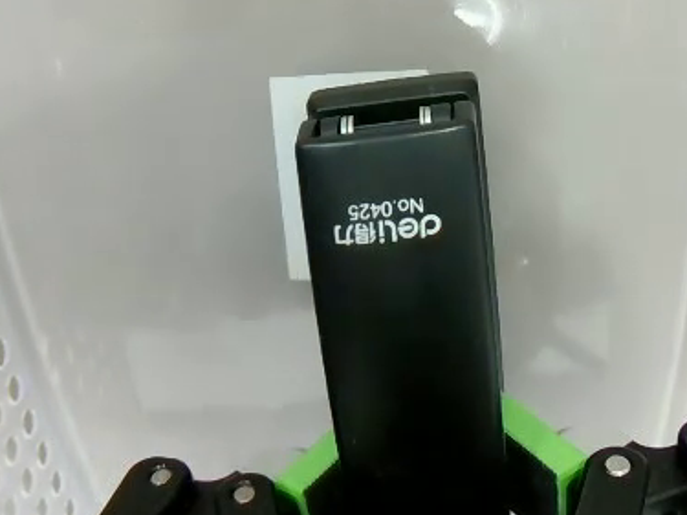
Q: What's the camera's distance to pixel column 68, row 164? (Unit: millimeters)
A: Approximately 150 mm.
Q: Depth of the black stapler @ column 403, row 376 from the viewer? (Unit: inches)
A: Estimated at 4.3 in.
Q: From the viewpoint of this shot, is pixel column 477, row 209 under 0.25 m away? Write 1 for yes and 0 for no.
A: 1
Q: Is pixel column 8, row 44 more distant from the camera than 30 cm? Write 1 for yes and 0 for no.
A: 0
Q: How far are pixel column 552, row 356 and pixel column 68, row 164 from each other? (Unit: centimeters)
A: That's roughly 13.5 cm.
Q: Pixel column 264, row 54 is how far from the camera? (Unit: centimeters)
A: Looks like 13.9 cm.
